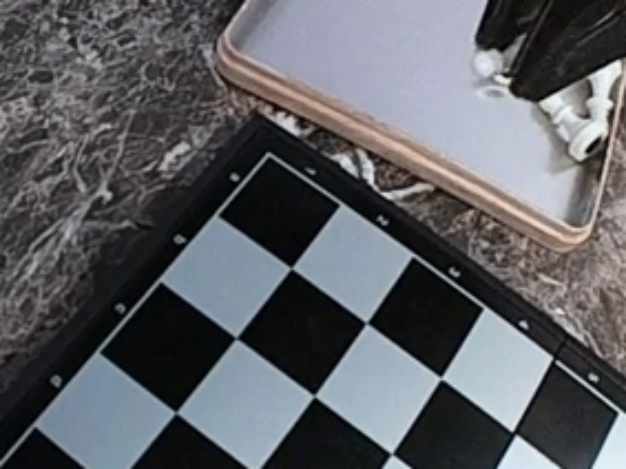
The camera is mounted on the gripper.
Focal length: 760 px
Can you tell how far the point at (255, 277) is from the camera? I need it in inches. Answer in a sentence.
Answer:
Relative to the camera, the point at (255, 277) sits at a depth of 10.0 in.
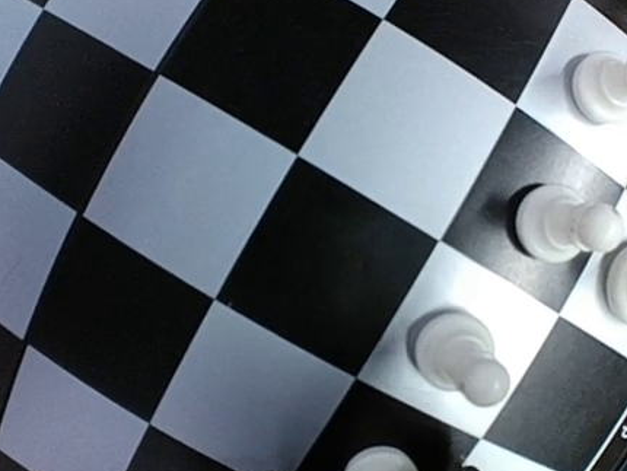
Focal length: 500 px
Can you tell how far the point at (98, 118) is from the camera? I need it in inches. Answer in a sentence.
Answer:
Relative to the camera, the point at (98, 118) sits at a depth of 3.6 in.
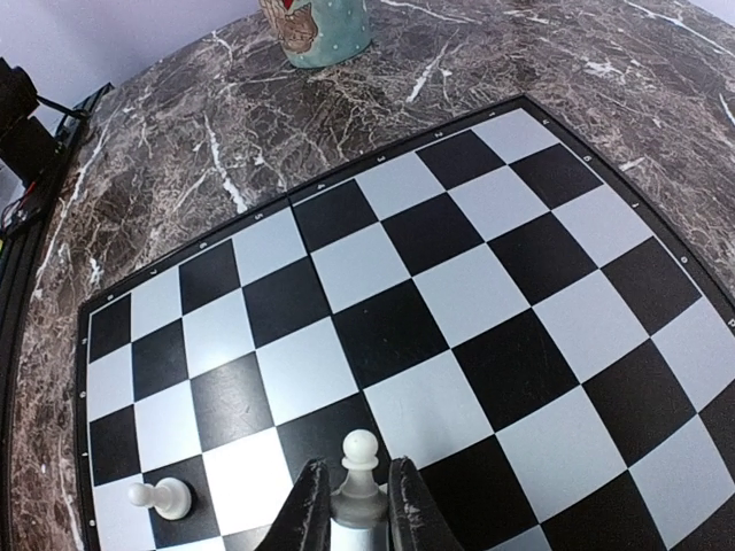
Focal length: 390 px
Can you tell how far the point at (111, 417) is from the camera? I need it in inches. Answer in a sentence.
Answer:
Relative to the camera, the point at (111, 417) sits at a depth of 5.7 in.
